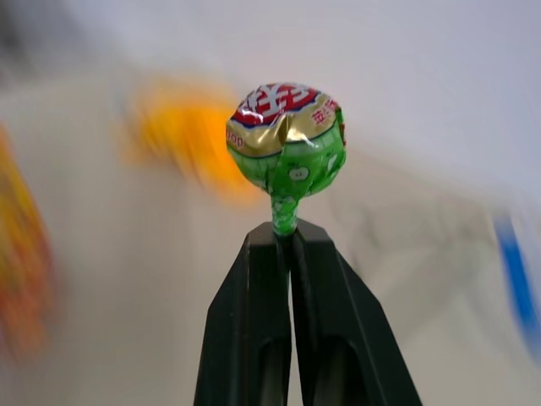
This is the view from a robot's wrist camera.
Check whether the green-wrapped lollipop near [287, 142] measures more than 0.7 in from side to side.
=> yes
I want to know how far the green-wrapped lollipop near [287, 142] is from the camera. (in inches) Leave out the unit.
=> 2.9
